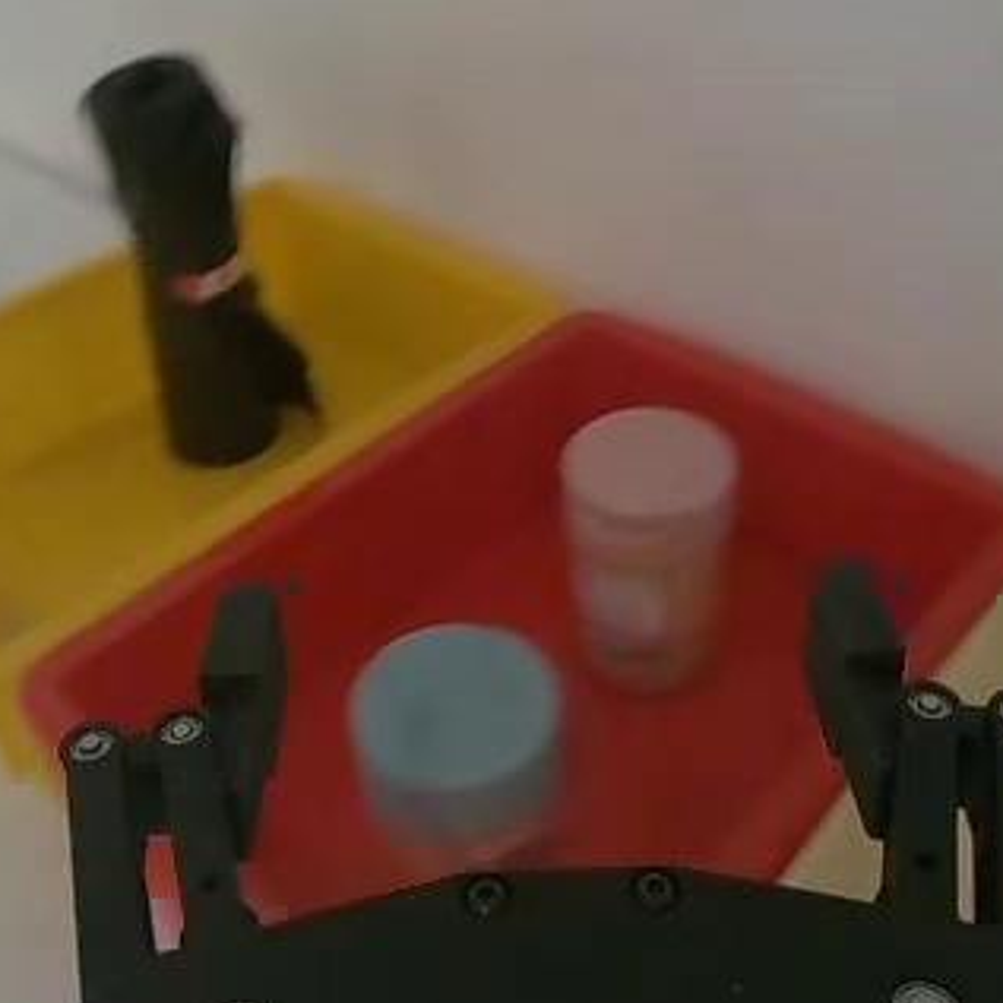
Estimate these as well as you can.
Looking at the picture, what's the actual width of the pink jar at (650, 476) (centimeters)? 4.4 centimetres
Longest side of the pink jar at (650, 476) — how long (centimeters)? 8.9 centimetres
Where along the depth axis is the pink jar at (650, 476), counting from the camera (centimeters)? 36.2 centimetres
